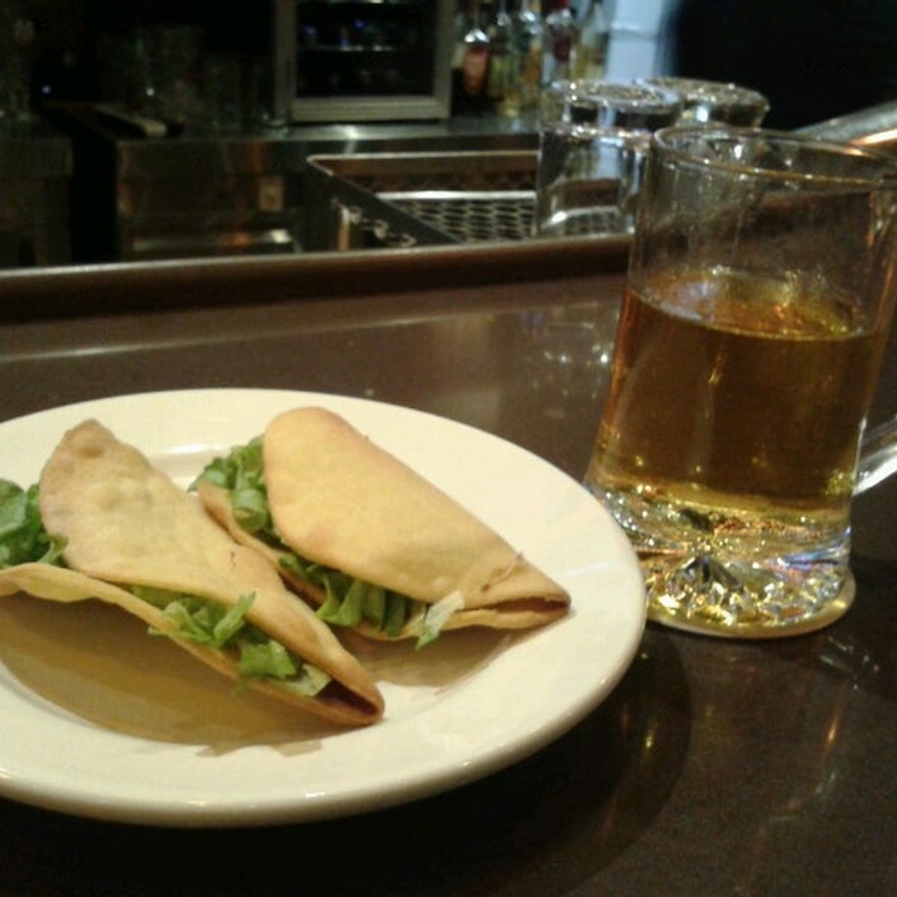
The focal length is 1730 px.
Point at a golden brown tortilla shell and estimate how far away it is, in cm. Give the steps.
Pixel: (317, 594)
Endpoints: (198, 492), (529, 627)
Apparent size = √((529 - 198)² + (627 - 492)²) = 357 px
Physical size ≈ 9.7 cm
Depth = focal length · physical size / apparent size = 1730 · 9.7 / 357 = 47.0 cm
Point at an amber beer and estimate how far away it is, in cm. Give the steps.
Pixel: (734, 413)
Endpoints: (686, 550), (782, 278)
Apparent size = √((782 - 686)² + (550 - 278)²) = 288 px
Physical size ≈ 8.1 cm
Depth = focal length · physical size / apparent size = 1730 · 8.1 / 288 = 48.7 cm
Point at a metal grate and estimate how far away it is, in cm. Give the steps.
Pixel: (423, 199)
Endpoints: (313, 202), (534, 193)
Apparent size = √((534 - 313)² + (202 - 193)²) = 221 px
Physical size ≈ 15.6 cm
Depth = focal length · physical size / apparent size = 1730 · 15.6 / 221 = 122.1 cm
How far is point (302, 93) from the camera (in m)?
1.717
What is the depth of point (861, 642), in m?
0.490
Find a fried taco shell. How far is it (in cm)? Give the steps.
Pixel: (384, 528)
Endpoints: (202, 483), (555, 618)
Apparent size = √((555 - 202)² + (618 - 483)²) = 378 px
Physical size ≈ 10.3 cm
Depth = focal length · physical size / apparent size = 1730 · 10.3 / 378 = 47.1 cm
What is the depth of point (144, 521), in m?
0.478
